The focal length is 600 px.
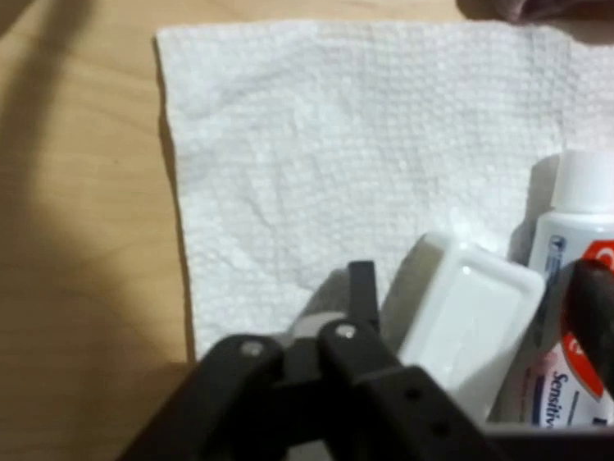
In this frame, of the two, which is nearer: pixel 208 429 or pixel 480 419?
pixel 208 429

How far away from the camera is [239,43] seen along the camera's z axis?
0.16 metres

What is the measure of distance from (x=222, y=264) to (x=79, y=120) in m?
0.05

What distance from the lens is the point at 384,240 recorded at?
16.7 centimetres

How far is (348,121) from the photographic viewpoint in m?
0.16

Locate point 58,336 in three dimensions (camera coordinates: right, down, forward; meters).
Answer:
(-0.065, 0.028, 0.166)

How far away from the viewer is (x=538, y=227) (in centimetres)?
16.6

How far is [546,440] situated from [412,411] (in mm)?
22

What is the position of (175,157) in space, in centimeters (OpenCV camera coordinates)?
(-3.4, -1.9, 16.1)

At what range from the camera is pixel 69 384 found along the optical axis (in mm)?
167

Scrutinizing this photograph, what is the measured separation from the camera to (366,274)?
5.94 inches

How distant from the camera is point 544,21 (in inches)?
6.49

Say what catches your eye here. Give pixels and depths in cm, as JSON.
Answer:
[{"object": "tube", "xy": [561, 398], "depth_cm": 16.1}, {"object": "towel", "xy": [351, 131], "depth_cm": 16.4}]

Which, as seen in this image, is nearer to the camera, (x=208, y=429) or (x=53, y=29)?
(x=208, y=429)

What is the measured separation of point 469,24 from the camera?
0.538 ft

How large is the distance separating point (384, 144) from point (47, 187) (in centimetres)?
8.8

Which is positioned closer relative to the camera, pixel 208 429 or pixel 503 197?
pixel 208 429

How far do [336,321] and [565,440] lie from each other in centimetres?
5.0
